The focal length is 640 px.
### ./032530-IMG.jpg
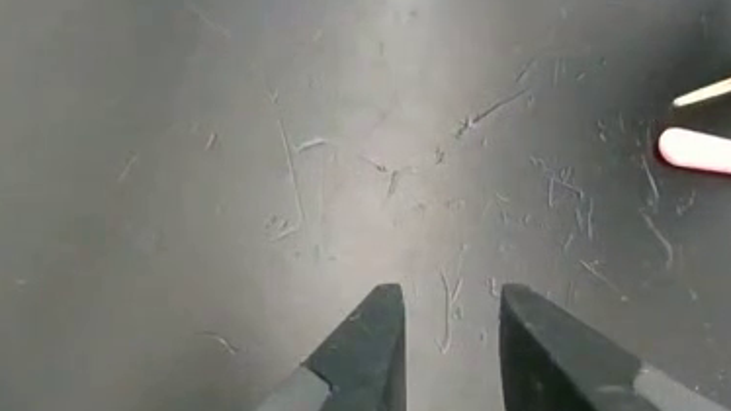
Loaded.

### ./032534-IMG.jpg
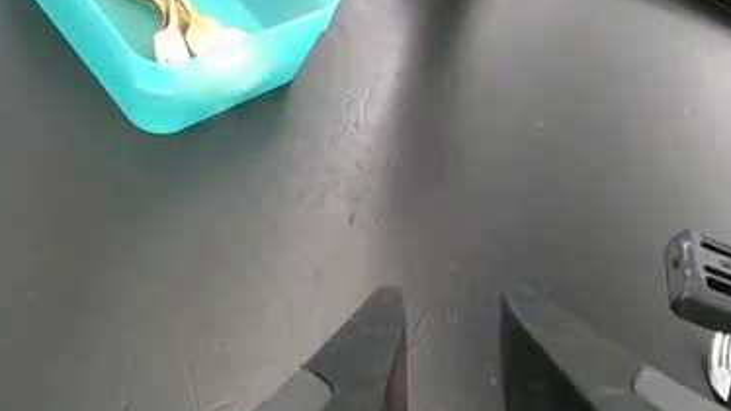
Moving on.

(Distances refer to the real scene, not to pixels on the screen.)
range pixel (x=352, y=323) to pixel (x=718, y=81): 584 millimetres
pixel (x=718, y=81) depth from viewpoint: 562 millimetres
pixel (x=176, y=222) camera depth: 327 millimetres
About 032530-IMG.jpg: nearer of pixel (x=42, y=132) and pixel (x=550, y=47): Pixel (x=42, y=132)
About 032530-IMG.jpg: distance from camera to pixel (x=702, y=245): 306 millimetres
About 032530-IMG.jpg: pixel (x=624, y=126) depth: 313 millimetres
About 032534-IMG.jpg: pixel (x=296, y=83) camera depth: 399 millimetres
